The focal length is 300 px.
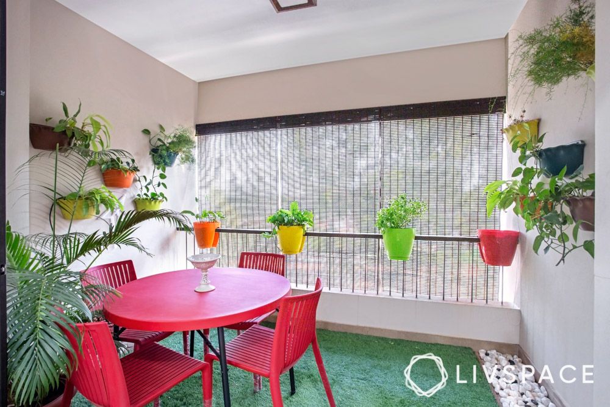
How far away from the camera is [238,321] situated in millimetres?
1545

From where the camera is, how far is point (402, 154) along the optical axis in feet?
9.96

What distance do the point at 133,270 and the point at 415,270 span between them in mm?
2554

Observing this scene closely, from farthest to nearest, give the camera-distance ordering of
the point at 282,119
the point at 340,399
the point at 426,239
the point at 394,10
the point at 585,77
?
the point at 282,119 → the point at 426,239 → the point at 394,10 → the point at 340,399 → the point at 585,77

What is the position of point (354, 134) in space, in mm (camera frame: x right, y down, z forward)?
(526, -729, 3182)

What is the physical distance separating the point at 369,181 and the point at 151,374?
2.44 meters

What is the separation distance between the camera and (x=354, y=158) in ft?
10.5

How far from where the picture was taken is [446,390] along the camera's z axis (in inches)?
81.9

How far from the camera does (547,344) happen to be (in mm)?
2049

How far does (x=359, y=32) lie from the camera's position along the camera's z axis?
8.80ft

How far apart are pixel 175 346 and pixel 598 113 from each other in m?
3.19

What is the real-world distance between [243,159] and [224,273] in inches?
64.9

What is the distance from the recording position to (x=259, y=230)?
3402 millimetres

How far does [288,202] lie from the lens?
344 cm

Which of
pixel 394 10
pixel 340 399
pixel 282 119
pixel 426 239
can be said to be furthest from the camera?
pixel 282 119

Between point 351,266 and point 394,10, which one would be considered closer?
point 394,10

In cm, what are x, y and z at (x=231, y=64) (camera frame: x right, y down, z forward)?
(-80, -152, 328)

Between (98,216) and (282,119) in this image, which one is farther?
(282,119)

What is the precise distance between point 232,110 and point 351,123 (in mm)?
1457

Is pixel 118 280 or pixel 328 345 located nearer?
pixel 118 280

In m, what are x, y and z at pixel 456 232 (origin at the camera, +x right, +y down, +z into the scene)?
(1.46, 0.28, 2.89)

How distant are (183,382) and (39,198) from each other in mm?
1667

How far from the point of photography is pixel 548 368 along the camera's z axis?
202 centimetres
